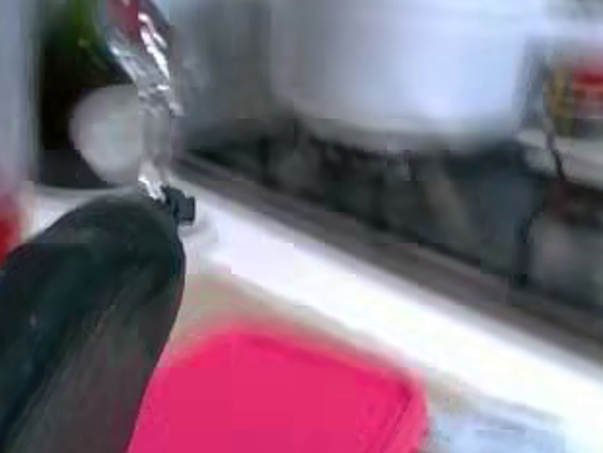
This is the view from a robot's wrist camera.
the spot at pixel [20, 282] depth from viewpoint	71 mm.
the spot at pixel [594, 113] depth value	704 mm.
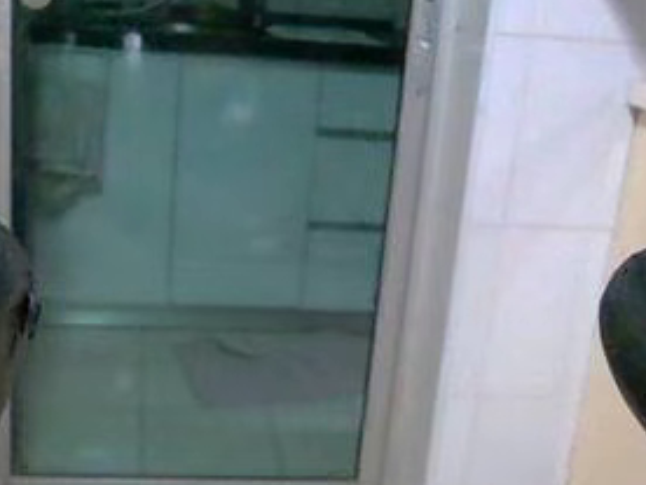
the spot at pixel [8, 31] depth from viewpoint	1159 mm.
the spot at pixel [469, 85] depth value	1105 mm.
